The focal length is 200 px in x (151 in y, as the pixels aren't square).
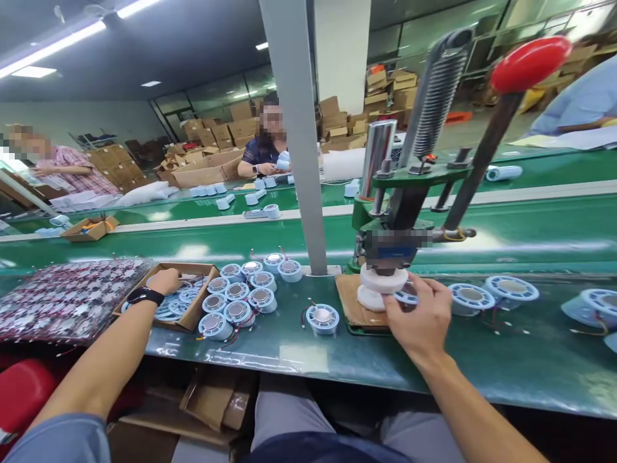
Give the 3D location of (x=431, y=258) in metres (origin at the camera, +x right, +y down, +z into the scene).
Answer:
(0.291, 0.090, 0.589)

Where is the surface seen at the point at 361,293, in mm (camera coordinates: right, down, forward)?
(95, 159, 427)

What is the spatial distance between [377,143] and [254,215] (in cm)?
59.7

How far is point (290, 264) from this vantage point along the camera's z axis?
49.7cm

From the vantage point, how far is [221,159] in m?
1.67

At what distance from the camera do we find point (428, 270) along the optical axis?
0.54m

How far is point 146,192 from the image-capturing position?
1190 millimetres

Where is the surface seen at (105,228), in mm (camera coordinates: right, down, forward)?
(-1058, -24, 842)

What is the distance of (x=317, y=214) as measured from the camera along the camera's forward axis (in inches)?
14.23

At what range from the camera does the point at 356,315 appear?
0.41 metres

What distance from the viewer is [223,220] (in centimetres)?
84.3

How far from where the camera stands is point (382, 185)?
21.8 centimetres

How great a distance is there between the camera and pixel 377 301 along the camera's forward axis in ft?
1.36
